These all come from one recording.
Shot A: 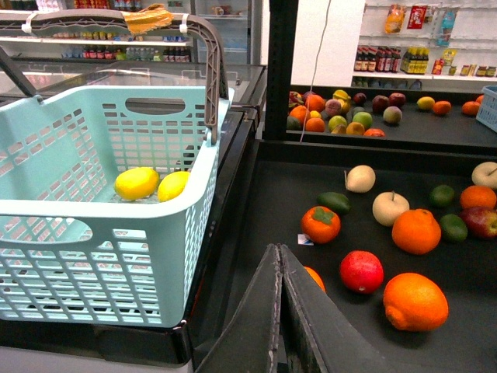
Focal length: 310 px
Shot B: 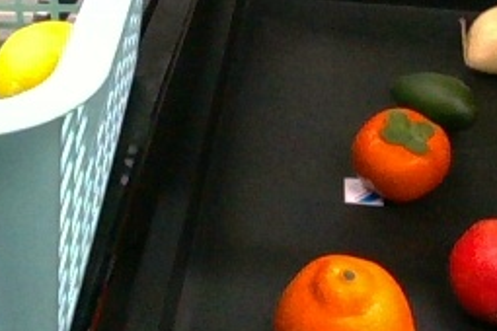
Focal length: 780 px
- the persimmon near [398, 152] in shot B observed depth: 27in
